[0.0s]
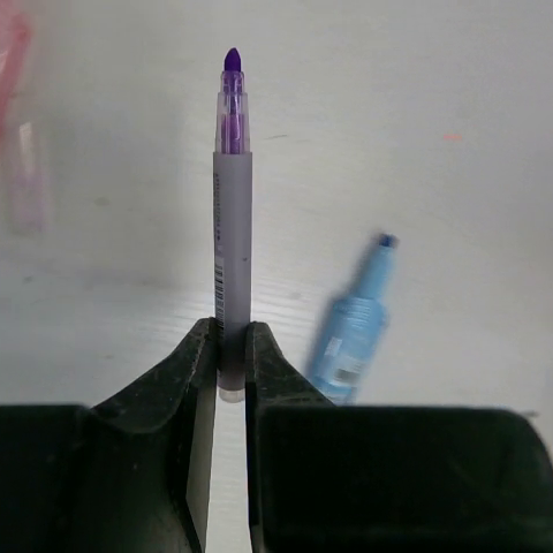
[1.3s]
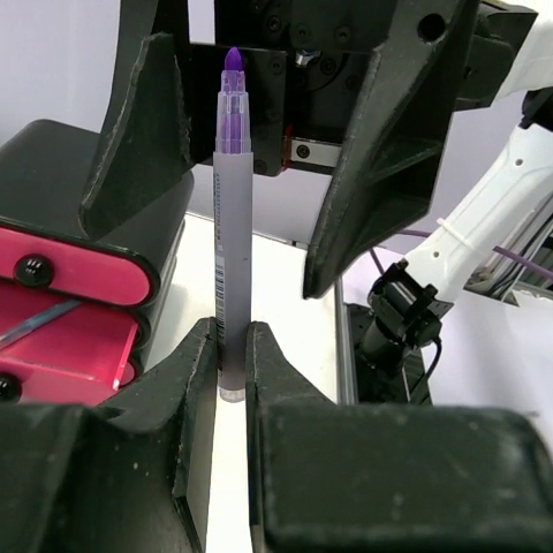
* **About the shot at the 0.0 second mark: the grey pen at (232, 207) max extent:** 10.4 cm
